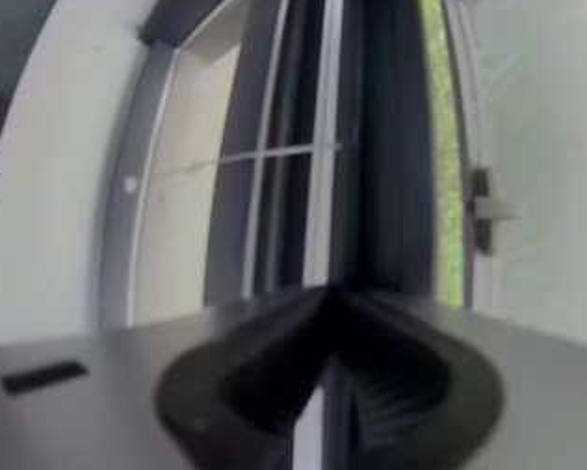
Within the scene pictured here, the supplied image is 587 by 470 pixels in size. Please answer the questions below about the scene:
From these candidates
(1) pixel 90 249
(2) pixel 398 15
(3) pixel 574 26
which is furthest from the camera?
(1) pixel 90 249

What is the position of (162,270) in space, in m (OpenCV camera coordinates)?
(-0.348, 0.104, 0.753)

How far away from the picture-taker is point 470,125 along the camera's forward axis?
1.070 feet

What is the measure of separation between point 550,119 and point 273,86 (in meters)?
0.358

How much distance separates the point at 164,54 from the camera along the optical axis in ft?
2.185

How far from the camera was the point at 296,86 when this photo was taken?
15.0cm

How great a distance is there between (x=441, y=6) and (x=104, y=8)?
2.810ft

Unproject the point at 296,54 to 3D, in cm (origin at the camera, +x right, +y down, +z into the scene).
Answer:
(-0.1, -11.0, 14.9)

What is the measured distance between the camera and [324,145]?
146mm

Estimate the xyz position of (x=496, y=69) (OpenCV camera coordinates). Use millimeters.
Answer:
(309, -234, 303)

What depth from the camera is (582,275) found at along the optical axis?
0.767 feet

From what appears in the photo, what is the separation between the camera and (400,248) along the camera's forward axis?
115mm

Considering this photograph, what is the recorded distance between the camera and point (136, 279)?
719 millimetres

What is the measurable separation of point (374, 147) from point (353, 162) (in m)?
0.012

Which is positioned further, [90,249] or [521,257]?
[90,249]

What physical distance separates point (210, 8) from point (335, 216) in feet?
2.191

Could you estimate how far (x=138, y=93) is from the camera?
66.2cm

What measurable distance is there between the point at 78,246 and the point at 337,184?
77.5 cm

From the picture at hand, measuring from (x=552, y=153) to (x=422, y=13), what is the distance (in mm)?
304

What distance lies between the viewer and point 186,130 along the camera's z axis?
750mm

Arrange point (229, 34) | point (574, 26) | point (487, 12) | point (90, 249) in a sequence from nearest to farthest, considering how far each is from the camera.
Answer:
point (574, 26) < point (487, 12) < point (229, 34) < point (90, 249)

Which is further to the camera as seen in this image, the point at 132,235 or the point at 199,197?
the point at 199,197

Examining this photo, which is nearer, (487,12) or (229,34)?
(487,12)
